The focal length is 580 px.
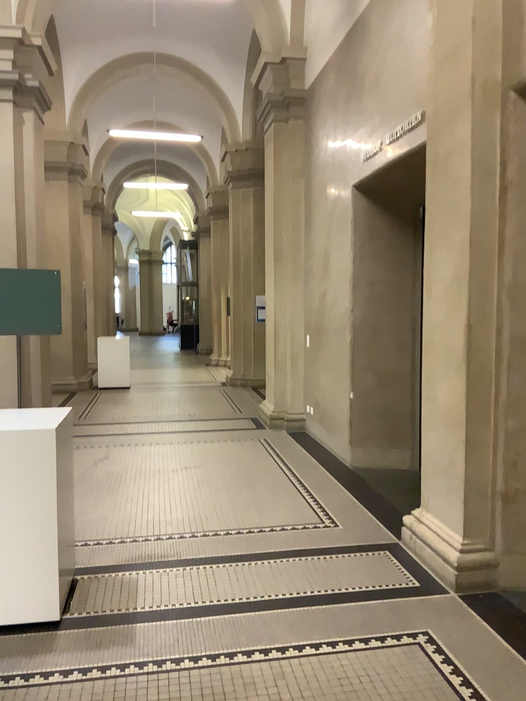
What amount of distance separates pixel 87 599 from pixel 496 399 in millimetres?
2492

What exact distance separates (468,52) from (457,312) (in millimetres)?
1433

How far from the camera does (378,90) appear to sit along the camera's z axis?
4676 mm

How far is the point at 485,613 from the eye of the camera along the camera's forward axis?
303 centimetres

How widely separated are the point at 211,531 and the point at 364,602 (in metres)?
1.33

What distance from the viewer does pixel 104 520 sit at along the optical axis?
4.28 m

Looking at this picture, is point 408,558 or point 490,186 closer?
point 490,186

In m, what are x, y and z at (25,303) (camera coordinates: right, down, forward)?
(-1.46, -0.24, 3.60)

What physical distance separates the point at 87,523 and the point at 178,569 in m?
1.04

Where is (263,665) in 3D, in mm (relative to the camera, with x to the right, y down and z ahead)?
(5, 1421, 2574)

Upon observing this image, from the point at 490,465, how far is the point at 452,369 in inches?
22.9

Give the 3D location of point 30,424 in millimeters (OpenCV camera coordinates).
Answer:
(-1168, 411, 2945)

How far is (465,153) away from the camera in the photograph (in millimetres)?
3266

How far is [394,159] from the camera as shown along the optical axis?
179 inches

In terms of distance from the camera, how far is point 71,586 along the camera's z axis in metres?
3.32

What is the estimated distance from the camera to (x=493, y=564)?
10.8 feet

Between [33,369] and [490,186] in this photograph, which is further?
[33,369]

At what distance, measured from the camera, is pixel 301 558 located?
3668 mm

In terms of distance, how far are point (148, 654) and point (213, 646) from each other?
0.30m

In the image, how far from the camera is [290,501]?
468 centimetres
